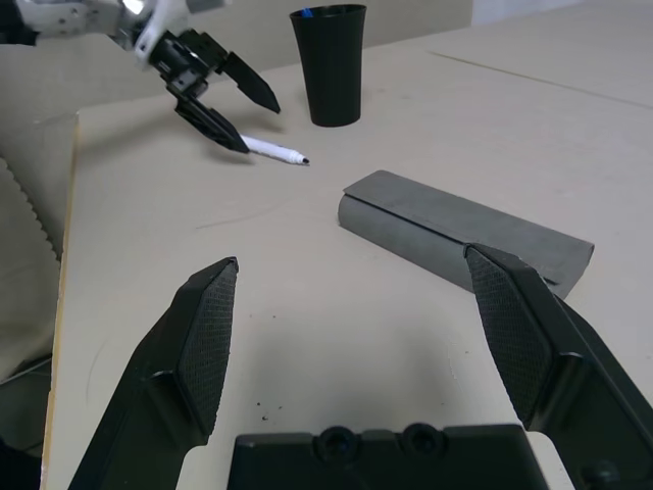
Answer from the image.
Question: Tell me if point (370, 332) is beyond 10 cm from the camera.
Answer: Yes.

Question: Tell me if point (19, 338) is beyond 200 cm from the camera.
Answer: No.

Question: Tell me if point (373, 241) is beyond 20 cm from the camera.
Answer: Yes.

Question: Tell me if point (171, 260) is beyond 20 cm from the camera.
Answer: Yes.

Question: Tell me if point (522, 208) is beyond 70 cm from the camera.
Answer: No.

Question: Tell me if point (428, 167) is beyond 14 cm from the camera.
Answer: Yes.

